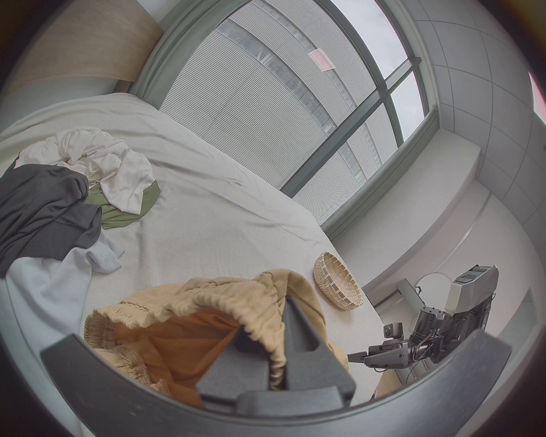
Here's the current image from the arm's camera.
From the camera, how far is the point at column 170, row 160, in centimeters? 42.0
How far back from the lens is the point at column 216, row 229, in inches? 14.8
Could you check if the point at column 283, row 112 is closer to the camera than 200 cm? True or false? true
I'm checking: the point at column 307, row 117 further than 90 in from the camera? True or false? false
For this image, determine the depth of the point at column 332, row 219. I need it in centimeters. 175.0
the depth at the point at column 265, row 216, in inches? 25.7
